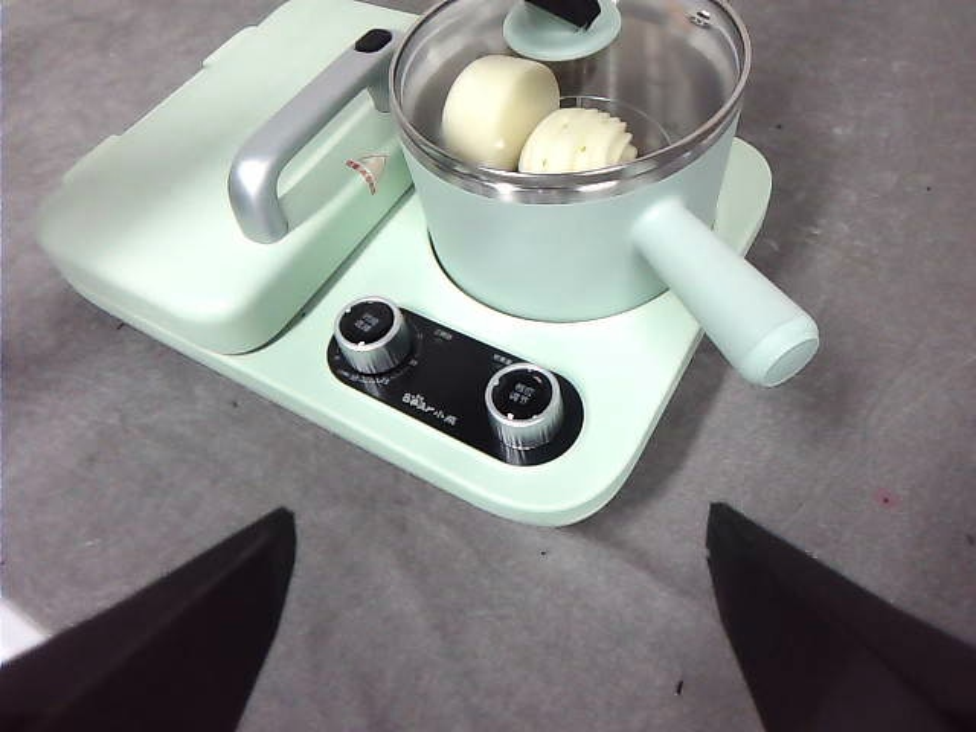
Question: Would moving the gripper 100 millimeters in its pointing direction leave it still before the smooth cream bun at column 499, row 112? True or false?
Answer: true

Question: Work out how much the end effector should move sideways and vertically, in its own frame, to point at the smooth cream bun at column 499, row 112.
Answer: 0.1 centimeters left, 6.6 centimeters up

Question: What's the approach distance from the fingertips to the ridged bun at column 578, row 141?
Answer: 21.7 centimeters

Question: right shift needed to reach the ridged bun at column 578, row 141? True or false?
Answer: true

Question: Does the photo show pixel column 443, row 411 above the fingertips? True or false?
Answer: true

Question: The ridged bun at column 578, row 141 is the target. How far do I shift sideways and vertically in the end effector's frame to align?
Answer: 3.4 centimeters right, 5.4 centimeters up

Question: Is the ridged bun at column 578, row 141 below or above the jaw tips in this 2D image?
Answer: above

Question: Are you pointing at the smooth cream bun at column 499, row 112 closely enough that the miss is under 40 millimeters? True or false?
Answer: false

